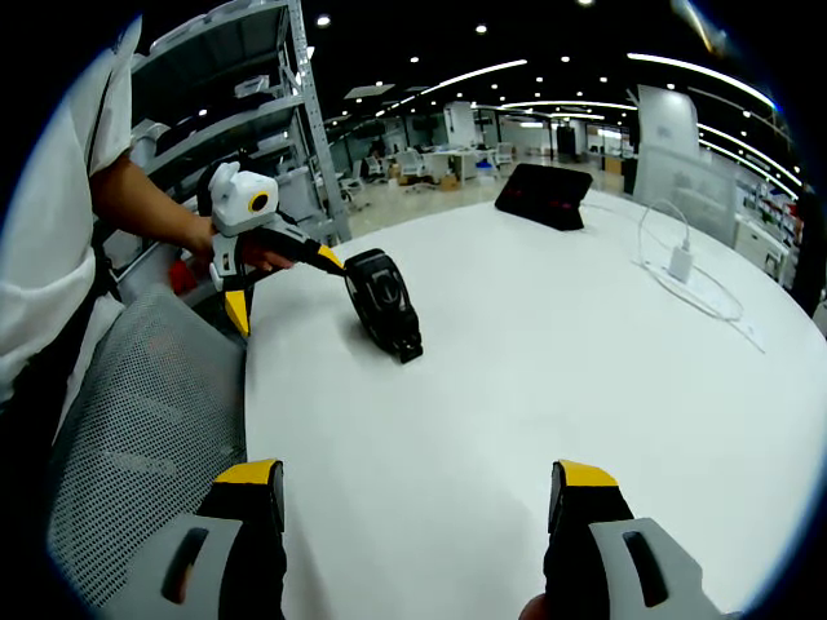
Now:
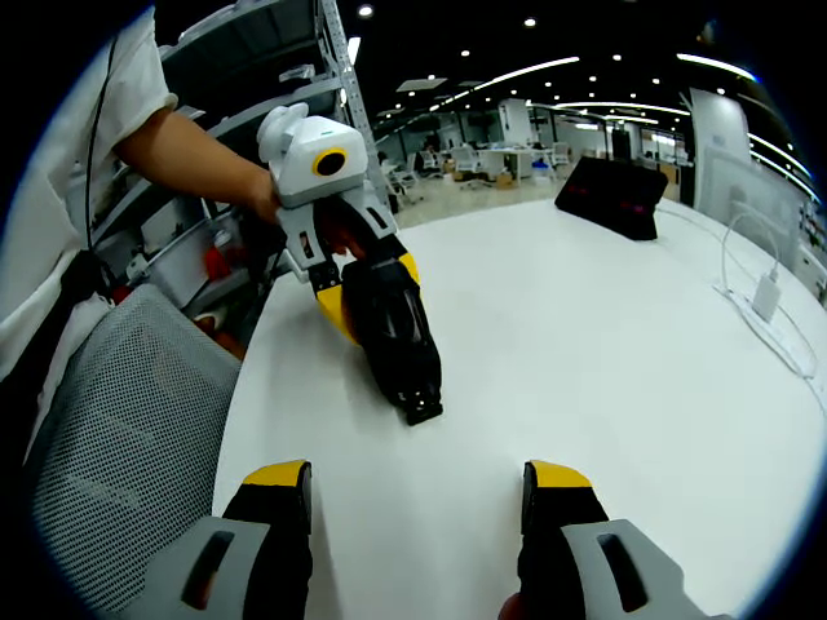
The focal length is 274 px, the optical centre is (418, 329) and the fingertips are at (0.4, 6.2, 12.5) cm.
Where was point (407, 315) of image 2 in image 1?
[397, 286]
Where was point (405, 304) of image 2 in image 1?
[394, 279]
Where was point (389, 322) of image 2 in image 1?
[387, 292]
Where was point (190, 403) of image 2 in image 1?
[208, 383]
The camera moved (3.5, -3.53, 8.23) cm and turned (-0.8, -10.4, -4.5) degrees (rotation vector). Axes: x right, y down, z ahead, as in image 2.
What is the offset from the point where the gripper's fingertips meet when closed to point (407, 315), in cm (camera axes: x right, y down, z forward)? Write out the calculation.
Same point in image 1: (397, 286)
Lens distortion: small
With the camera's turn undone = (397, 286) rotated by (0.8, 10.4, 4.5) degrees = (450, 282)
Disparity in x = 450 - 407 = 43 px
Pixels from centre = 450 - 418 = 32 px
Depth = (focal length * move right - pixels from centre * move ahead) / disparity = (274 * 3.5 - 32 * 8.23) / 43 = (959 - 263.36) / 43 = 695.64 / 43 = 16.2 cm
Right of the camera = (x - centre x) * depth / focal length = (407 - 418) * 16.2 / 274 = -0.7 cm
Down from the camera = (y - centre y) * depth / focal length = (315 - 329) * 16.2 / 274 = -0.8 cm
Offset = (right, down, depth) - fingertips = (-0.7, -0.8, 16.2) - (0.4, 6.2, 12.5) = (-1.1, -7.0, 3.7) cm
If I closed now, would that point be between the fingertips? no
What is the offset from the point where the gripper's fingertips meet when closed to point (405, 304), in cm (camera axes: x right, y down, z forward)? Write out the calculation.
Same point in image 1: (394, 279)
Lens distortion: small
With the camera's turn undone = (394, 279) rotated by (0.8, 10.4, 4.5) degrees = (448, 275)
Disparity in x = 448 - 405 = 43 px
Pixels from centre = 448 - 418 = 30 px
Depth = (focal length * move right - pixels from centre * move ahead) / disparity = (274 * 3.5 - 30 * 8.23) / 43 = (959 - 246.9) / 43 = 712.1 / 43 = 16.6 cm
Right of the camera = (x - centre x) * depth / focal length = (405 - 418) * 16.6 / 274 = -0.8 cm
Down from the camera = (y - centre y) * depth / focal length = (304 - 329) * 16.6 / 274 = -1.5 cm
Offset = (right, down, depth) - fingertips = (-0.8, -1.5, 16.6) - (0.4, 6.2, 12.5) = (-1.2, -7.7, 4.1) cm
If I closed now, would that point be between the fingertips? no
